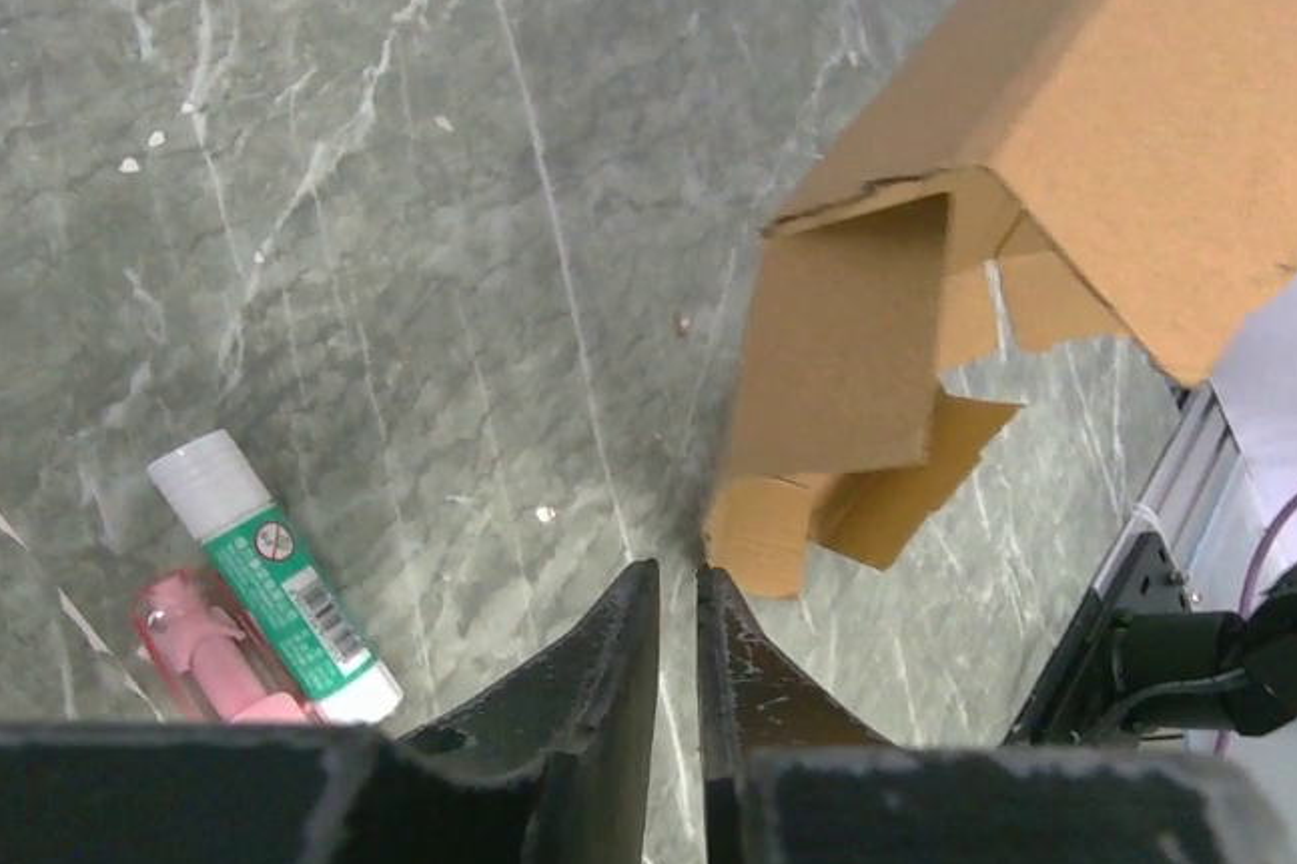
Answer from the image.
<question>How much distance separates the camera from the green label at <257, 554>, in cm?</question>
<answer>20.6 cm.</answer>
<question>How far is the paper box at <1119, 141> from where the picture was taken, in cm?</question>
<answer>12.0 cm.</answer>
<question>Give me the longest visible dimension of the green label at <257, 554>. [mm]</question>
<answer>46 mm.</answer>
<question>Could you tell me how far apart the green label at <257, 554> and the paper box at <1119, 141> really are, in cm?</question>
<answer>19.8 cm.</answer>
